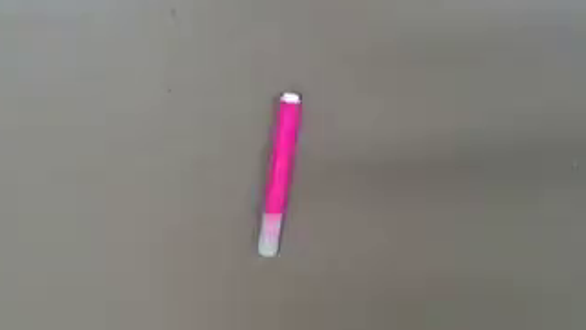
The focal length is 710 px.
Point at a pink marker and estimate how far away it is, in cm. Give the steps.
Position in the image: (284, 135)
Edges: (268, 255), (292, 93)
Apparent size = sqrt((292 - 268)**2 + (255 - 93)**2) = 164 px
Physical size ~ 13.3 cm
Distance from the camera = focal length * physical size / apparent size = 710 * 13.3 / 164 = 57.6 cm
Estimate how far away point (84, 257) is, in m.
0.582
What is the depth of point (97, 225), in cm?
57.7
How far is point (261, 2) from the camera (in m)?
0.546
